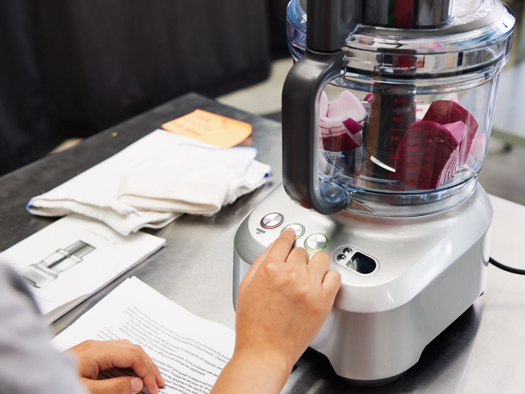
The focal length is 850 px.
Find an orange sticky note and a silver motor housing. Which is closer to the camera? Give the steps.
Orange sticky note: pixel (210, 128), depth ≈ 114.0 cm
Silver motor housing: pixel (382, 278), depth ≈ 72.5 cm
Depths: 72.5 < 114.0
Answer: silver motor housing
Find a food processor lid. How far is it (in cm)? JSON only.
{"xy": [449, 37], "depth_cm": 72.6}
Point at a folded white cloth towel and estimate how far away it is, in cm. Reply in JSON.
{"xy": [128, 159], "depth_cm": 104.6}
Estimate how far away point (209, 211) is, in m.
0.969
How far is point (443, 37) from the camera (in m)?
0.724
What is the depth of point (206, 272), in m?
0.897
